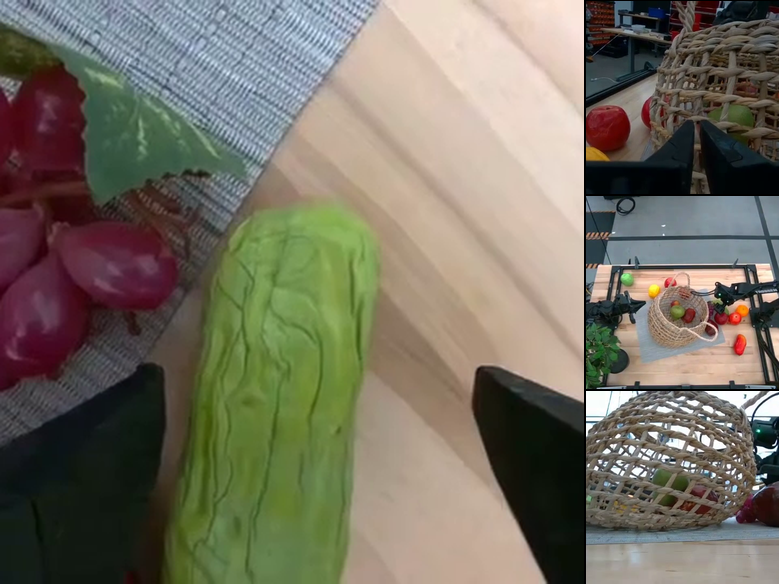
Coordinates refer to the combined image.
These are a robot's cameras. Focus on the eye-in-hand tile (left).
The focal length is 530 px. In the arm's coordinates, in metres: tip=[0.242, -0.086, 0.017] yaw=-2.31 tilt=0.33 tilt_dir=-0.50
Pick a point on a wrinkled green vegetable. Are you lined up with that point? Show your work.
Wrinkled green vegetable: pixel (275, 389)
Going straight down, the gripper lands at: (330, 384)
Gap right in the image ≈ -0.011 m
Gap up in the image ≈ 0.001 m
Image right, in the arm's axes = (cos(yaw), sin(yaw)) = (cos(-2.31), sin(-2.31)) = (-0.674, -0.739)
Image up, in the arm's axes = (-sin(yaw), cos(yaw)) = (0.739, -0.674)
Move = gap right × image right + gap up × image up = -0.011 × (-0.674, -0.739) + 0.001 × (0.739, -0.674) = (0.008, 0.007) m
Target = tip + move = (0.242, -0.086) + (0.008, 0.007) = (0.250, -0.079) m
Distance to move = √(0.008² + 0.007²) = 0.011 m
Lined up (within 0.02 m)? 0.011 < 0.02, so yes
